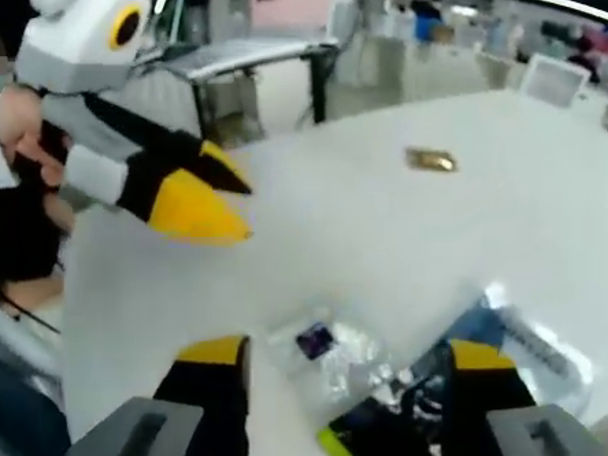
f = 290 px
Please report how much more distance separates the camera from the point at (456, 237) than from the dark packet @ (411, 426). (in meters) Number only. 0.108
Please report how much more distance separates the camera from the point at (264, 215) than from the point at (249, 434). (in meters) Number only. 0.148
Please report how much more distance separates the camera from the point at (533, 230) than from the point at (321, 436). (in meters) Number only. 0.096
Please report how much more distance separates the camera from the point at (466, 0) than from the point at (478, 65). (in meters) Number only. 0.828
